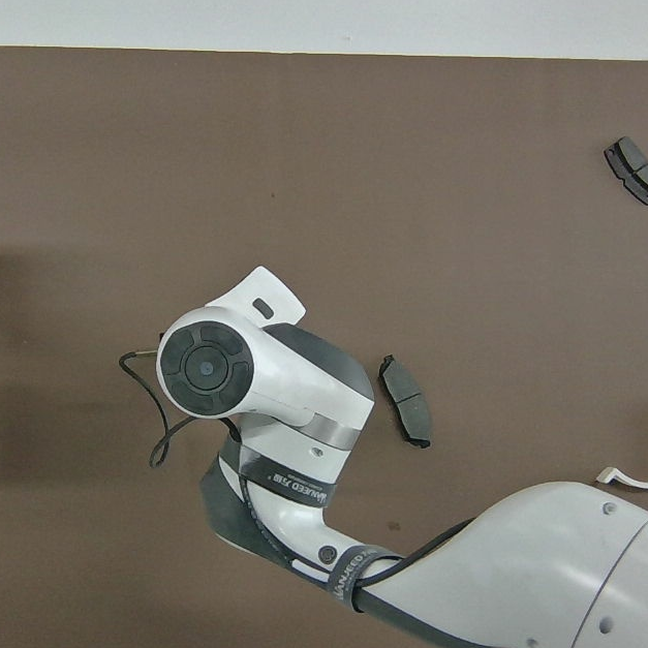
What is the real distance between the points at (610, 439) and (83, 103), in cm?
78.6
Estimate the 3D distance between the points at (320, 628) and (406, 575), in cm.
39.3
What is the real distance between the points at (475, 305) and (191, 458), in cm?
40.1
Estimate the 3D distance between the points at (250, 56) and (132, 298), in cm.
35.4
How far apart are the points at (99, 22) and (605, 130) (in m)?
0.677
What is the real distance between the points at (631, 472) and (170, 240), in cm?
63.4
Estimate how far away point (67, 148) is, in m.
0.902
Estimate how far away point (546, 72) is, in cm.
92.9
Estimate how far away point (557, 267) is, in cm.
89.4
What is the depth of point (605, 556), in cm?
40.4
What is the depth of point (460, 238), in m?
0.897
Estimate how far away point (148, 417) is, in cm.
86.1
